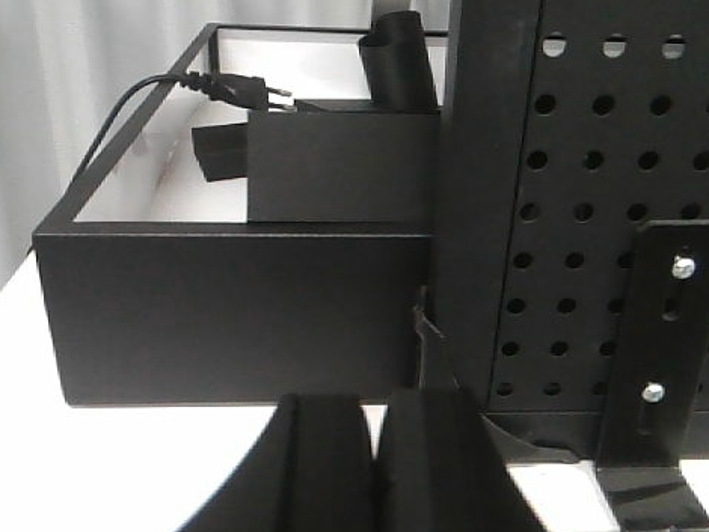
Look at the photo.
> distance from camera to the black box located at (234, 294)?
26.2 centimetres
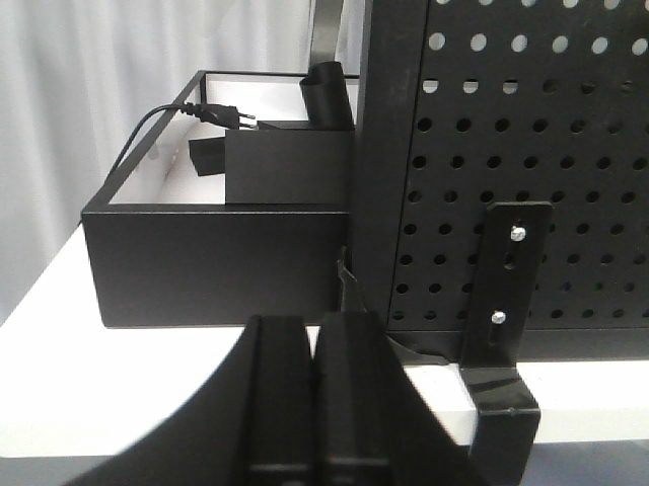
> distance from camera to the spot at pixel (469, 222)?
22.4 centimetres
